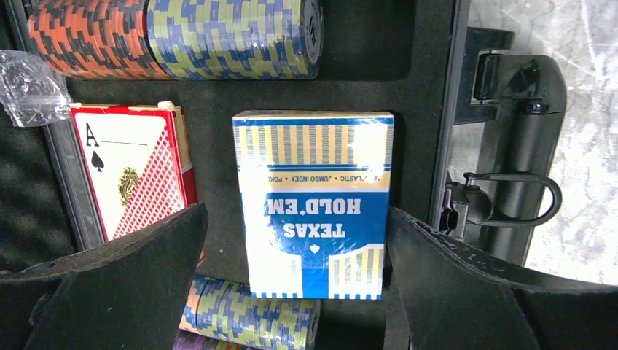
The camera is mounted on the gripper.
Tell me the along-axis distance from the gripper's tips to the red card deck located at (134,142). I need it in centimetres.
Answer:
3.4 cm
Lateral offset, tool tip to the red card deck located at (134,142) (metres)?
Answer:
left by 0.084 m
